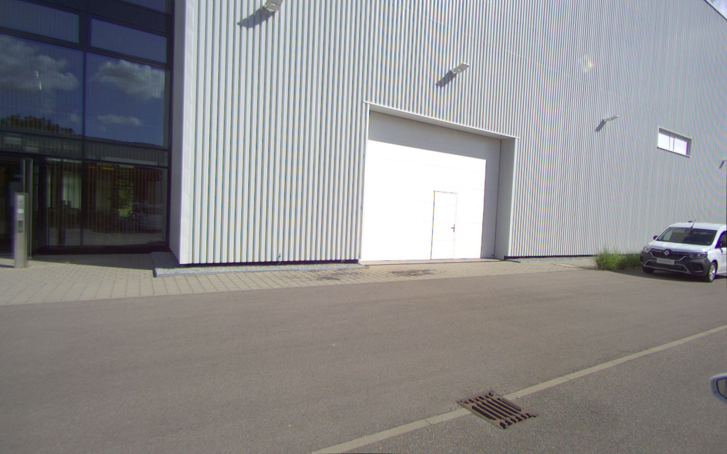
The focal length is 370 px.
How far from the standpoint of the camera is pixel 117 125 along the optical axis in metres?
10.6

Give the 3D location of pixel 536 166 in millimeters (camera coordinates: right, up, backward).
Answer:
(6669, 2379, -14592)

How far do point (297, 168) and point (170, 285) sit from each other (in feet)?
13.4

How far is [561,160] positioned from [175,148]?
14.3m

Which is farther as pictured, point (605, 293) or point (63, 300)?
point (605, 293)

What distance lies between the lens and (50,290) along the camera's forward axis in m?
5.98

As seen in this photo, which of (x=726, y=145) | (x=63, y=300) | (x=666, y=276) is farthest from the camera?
(x=726, y=145)

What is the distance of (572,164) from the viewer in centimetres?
1589

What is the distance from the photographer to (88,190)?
1046 cm

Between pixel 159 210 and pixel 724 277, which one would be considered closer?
pixel 159 210

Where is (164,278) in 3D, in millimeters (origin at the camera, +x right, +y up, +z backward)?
(-3931, -920, -7274)

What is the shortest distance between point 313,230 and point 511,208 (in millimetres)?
8029

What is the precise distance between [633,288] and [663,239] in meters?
4.73

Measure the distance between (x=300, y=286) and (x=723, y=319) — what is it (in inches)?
308

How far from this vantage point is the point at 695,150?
74.1ft

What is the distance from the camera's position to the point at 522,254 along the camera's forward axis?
578 inches

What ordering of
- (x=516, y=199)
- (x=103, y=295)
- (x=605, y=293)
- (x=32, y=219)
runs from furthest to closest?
(x=516, y=199)
(x=32, y=219)
(x=605, y=293)
(x=103, y=295)

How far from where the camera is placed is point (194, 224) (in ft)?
27.3

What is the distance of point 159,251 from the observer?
35.8 ft

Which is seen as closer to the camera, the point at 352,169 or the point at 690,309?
the point at 690,309

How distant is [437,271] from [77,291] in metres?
7.65

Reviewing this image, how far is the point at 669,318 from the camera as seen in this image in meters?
6.65

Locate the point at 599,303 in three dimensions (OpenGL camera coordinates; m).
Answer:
(4.70, -1.42, -7.51)
